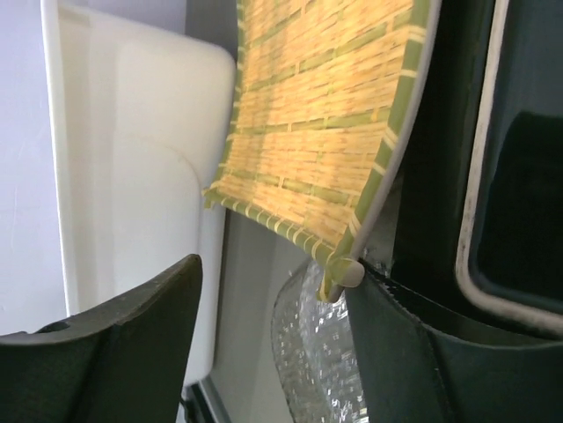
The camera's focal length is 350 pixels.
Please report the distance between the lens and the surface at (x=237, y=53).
About 28.2 centimeters.

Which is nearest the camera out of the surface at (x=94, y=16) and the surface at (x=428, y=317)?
The surface at (x=428, y=317).

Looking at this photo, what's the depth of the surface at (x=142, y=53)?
About 24.6 centimeters.

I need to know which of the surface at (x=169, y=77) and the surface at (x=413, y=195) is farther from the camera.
The surface at (x=169, y=77).

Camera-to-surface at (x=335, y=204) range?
About 15.1 centimeters.

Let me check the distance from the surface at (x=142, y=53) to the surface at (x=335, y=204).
About 19.2 centimeters.

